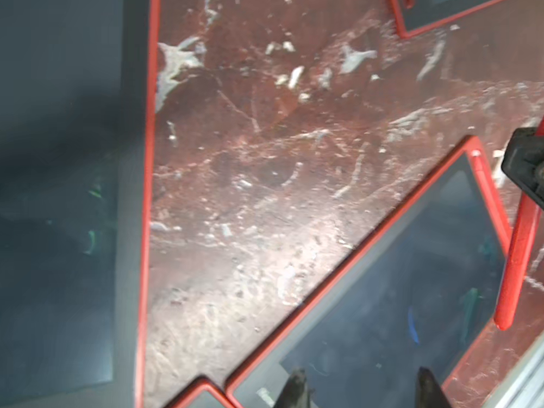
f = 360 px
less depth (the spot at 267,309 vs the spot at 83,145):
spot at 83,145
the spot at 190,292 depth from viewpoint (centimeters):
19.5
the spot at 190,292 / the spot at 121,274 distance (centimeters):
3.2
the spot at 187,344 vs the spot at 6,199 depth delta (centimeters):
3.8
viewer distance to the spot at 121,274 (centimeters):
18.0
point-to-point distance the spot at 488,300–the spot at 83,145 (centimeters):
29.2
